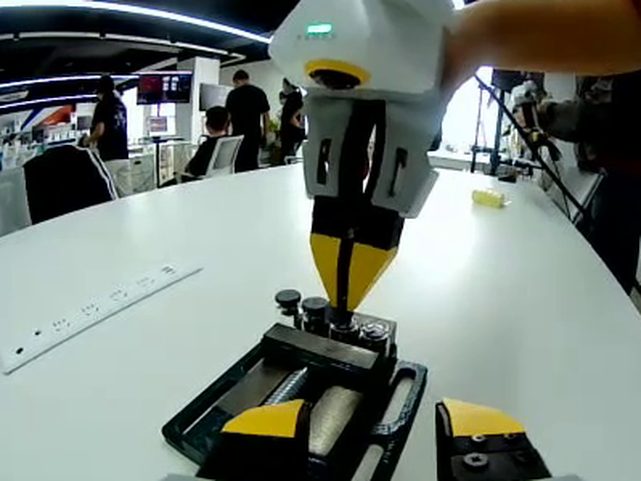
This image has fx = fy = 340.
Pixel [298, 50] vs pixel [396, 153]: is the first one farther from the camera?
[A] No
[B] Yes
[A]
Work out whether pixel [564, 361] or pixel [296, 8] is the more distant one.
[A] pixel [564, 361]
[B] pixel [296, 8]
[A]
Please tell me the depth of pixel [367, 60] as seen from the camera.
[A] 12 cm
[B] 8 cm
[A]
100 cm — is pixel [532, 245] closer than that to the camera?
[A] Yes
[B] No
[A]
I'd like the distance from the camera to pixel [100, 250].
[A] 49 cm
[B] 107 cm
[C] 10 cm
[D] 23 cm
[A]
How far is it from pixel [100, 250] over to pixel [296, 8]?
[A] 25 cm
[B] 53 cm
[B]
